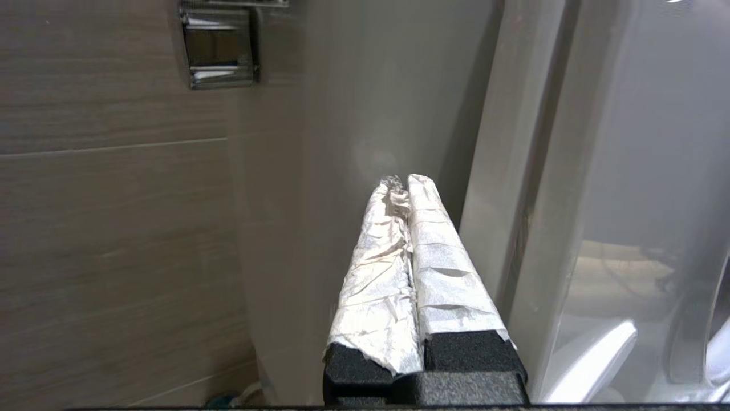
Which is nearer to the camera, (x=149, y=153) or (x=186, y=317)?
(x=149, y=153)

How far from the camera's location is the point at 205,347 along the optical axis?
0.458 m

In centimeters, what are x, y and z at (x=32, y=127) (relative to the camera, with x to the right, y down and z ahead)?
(-26.1, -6.3, 28.4)

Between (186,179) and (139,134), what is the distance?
2.25 inches

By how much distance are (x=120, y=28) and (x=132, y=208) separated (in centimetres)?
15.5

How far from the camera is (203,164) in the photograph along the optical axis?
36.3 centimetres

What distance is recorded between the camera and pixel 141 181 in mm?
341

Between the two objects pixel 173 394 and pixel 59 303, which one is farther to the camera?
pixel 173 394

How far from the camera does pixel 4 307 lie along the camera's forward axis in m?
0.328

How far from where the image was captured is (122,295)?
1.236 ft

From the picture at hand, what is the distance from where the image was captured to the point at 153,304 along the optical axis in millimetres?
399

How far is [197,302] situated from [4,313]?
16.2cm

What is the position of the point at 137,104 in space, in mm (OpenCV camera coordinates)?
(-197, -89, 314)

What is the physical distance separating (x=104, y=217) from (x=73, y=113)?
95mm

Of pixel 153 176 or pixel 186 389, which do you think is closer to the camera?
pixel 153 176

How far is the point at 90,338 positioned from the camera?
379 millimetres

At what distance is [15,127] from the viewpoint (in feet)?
0.916

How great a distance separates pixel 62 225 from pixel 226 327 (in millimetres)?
214

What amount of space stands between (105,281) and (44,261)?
5.2cm

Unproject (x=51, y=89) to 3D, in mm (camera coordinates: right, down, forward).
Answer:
(-242, -91, 281)

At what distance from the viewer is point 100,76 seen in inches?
11.52
